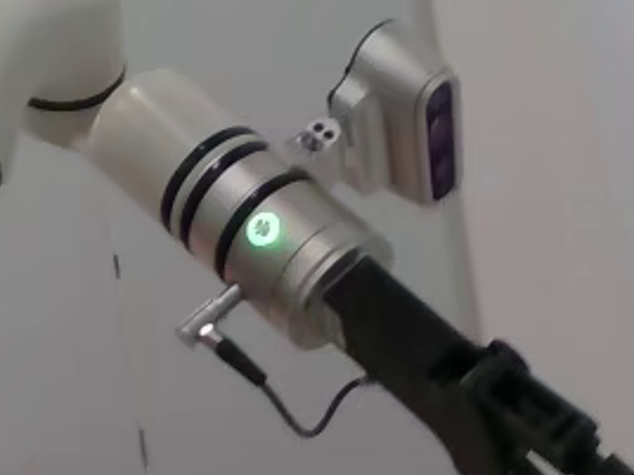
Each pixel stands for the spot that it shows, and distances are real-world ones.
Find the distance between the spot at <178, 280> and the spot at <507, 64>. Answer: 441 millimetres
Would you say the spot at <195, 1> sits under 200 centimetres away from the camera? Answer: yep
